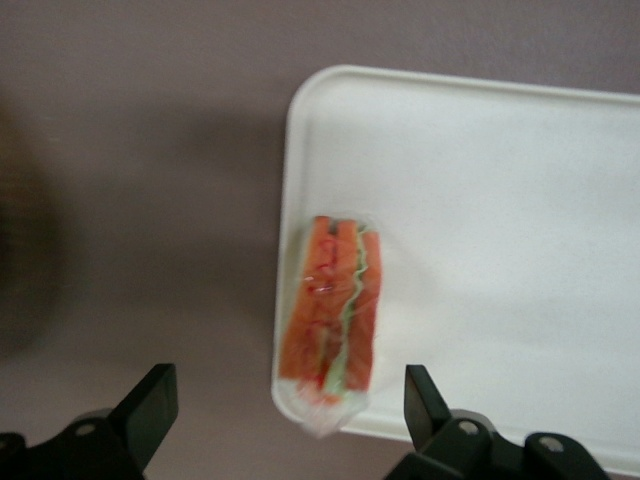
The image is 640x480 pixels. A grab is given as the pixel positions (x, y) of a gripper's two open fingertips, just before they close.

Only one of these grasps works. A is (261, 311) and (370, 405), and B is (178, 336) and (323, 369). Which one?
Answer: A

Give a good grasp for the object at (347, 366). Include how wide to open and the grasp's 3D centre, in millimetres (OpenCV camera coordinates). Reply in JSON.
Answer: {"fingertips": [[266, 326], [394, 345]], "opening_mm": 69, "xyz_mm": [4, 48, 205]}

